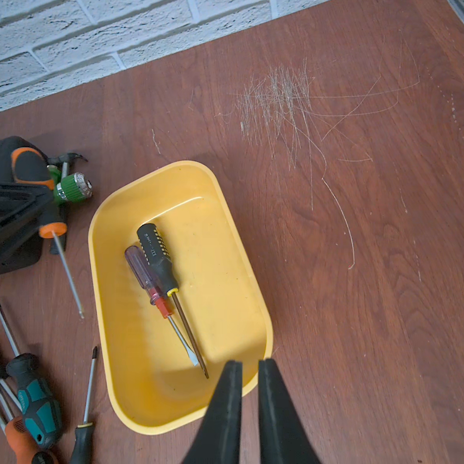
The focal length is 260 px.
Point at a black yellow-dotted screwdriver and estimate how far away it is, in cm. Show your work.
Location: (152, 242)
Edge pixels: (143, 224), (209, 376)
Span in pixels = √((209 − 143)² + (376 − 224)²) = 166 px
Real span ≈ 18.6 cm
Distance from the camera = focal length × real span ÷ span in pixels = 260 × 18.6 ÷ 166 = 29.1 cm
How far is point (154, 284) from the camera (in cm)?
31.7
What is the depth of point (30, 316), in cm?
35.9
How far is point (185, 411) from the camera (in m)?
0.24
